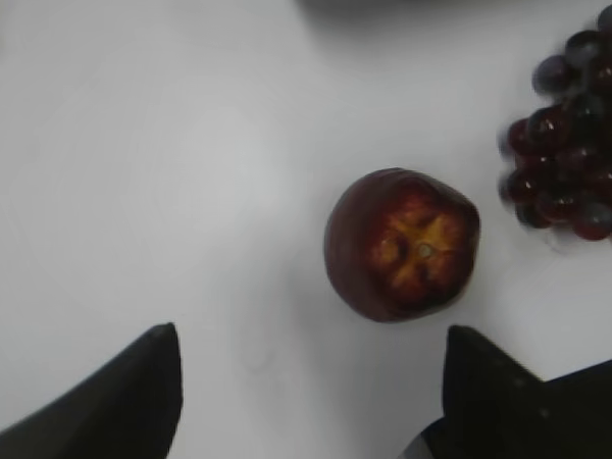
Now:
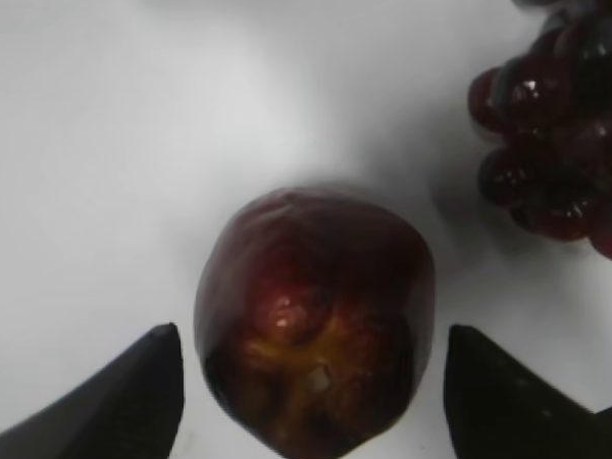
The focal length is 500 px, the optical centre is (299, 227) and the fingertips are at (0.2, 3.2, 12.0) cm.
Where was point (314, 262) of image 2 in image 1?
[430, 187]
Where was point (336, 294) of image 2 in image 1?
[442, 202]
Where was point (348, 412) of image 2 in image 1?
[441, 270]
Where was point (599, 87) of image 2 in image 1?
[585, 130]
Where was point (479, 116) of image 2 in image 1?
[514, 144]
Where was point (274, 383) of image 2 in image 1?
[403, 245]
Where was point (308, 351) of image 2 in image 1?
[421, 233]
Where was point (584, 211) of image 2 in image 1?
[573, 200]
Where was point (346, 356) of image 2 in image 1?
[444, 238]
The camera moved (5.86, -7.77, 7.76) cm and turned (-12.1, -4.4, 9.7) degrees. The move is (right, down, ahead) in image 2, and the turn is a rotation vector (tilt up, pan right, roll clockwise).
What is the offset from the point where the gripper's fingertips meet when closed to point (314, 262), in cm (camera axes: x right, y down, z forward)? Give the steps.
Match in image 1: (430, 187)
Lens distortion: small
Without the rotation = (430, 187) rotated by (12.1, 4.4, -9.7) degrees = (460, 48)
Disparity in y = 48 - 262 = -214 px
Pixels from centre = 48 - 227 = -179 px
Depth = (focal length * move down - pixels from centre * move ahead) / disparity = (500 * (-7.77) - (-179) * 7.76) / (-214) = (-3885 - (-1389.04)) / (-214) = -2495.96 / (-214) = 11.7 cm
Right of the camera = (x - centre x) * depth / focal length = (314 - 299) * 11.7 / 500 = 0.4 cm
Down from the camera = (y - centre y) * depth / focal length = (262 - 227) * 11.7 / 500 = 0.8 cm
From the fingertips = (right, down, depth) - fingertips = (0.4, 0.8, 11.7) - (0.2, 3.2, 12.0) = (0.2, -2.4, -0.3) cm
If I closed now, would that point be between the fingertips? no
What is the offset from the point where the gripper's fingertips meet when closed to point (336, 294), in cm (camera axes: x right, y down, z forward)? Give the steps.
Match in image 1: (442, 202)
Lens distortion: small
Without the rotation = (442, 202) rotated by (12.1, 4.4, -9.7) degrees = (475, 63)
Disparity in y = 63 - 294 = -231 px
Pixels from centre = 63 - 227 = -164 px
Depth = (focal length * move down - pixels from centre * move ahead) / disparity = (500 * (-7.77) - (-164) * 7.76) / (-231) = (-3885 - (-1272.64)) / (-231) = -2612.36 / (-231) = 11.3 cm
Right of the camera = (x - centre x) * depth / focal length = (336 - 299) * 11.3 / 500 = 0.8 cm
Down from the camera = (y - centre y) * depth / focal length = (294 - 227) * 11.3 / 500 = 1.5 cm
From the fingertips = (right, down, depth) - fingertips = (0.8, 1.5, 11.3) - (0.2, 3.2, 12.0) = (0.6, -1.7, -0.7) cm
If I closed now, would that point be between the fingertips? no
